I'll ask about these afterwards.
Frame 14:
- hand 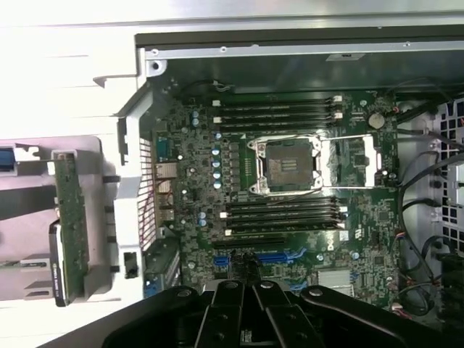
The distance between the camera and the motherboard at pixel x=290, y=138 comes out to 35.7 centimeters.
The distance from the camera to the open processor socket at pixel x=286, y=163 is 35.8 centimeters.
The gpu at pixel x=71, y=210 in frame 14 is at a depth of 31.3 centimeters.
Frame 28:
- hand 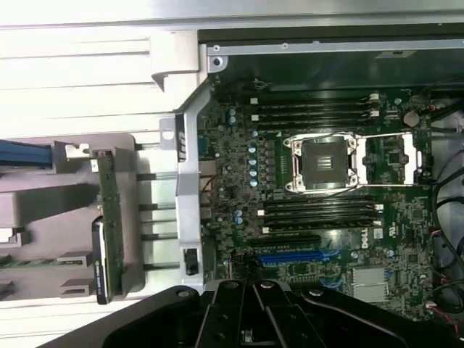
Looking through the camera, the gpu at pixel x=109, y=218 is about 30.6 centimeters away.
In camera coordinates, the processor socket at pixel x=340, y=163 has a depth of 35.8 centimeters.
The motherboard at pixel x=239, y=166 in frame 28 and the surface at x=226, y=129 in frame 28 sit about 5.0 centimeters from each other.
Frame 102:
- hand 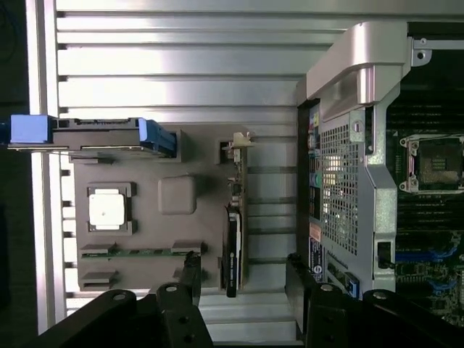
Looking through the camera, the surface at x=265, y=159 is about 37.1 centimeters away.
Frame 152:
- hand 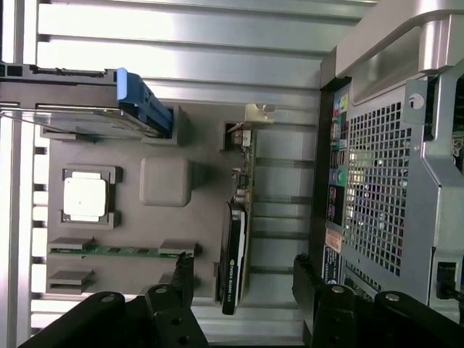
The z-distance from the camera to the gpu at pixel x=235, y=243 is 23.2 centimeters.
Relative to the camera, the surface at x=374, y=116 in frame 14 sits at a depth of 35.5 centimeters.
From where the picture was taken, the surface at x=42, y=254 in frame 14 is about 36.0 centimeters away.
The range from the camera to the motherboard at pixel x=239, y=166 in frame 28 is 35.7 centimeters.
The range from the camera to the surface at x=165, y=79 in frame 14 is 25.3 centimeters.
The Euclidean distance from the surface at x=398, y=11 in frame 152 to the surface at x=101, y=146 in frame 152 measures 27.7 centimeters.
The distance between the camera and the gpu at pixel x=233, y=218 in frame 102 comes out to 29.2 centimeters.
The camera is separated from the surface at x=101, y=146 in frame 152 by 29.9 centimeters.
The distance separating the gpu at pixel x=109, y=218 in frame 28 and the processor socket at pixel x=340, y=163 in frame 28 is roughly 28.1 centimeters.
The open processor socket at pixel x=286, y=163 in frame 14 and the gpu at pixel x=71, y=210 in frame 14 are 25.6 centimeters apart.
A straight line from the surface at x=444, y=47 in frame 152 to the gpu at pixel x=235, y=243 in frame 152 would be 18.4 centimeters long.
